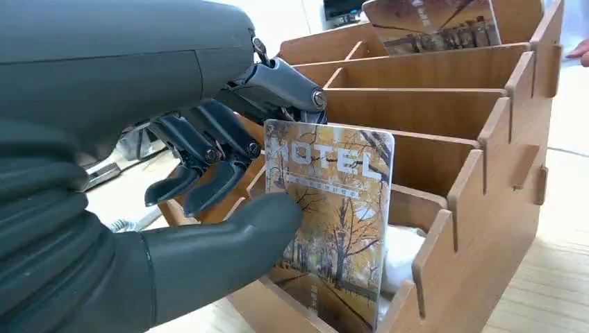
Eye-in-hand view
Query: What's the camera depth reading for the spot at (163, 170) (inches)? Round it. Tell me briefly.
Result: Looks like 20 inches.
